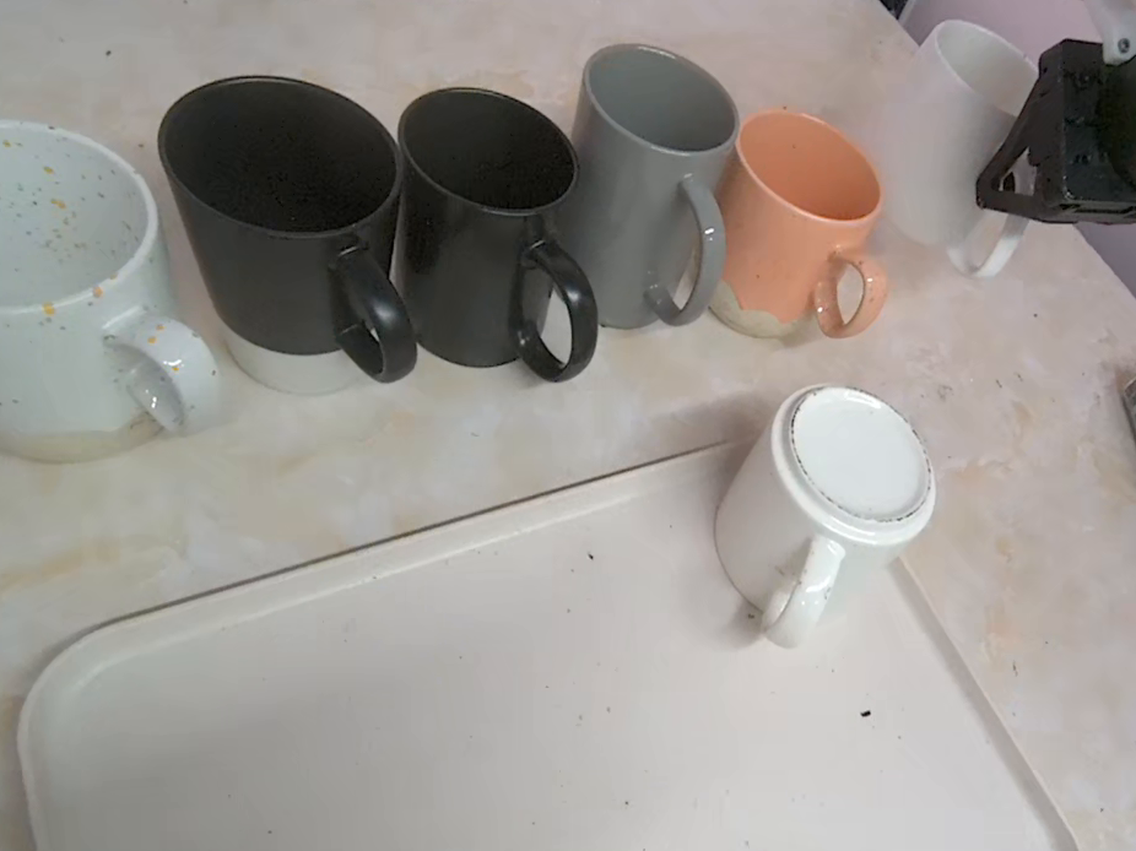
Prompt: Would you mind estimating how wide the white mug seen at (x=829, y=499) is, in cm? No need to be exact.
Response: 7cm

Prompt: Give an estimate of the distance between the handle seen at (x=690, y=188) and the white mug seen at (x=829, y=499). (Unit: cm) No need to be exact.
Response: 16cm

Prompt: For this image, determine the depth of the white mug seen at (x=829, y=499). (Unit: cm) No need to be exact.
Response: 35cm

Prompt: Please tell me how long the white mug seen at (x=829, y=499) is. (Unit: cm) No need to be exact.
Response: 11cm

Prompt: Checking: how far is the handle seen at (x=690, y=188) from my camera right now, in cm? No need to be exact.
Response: 40cm

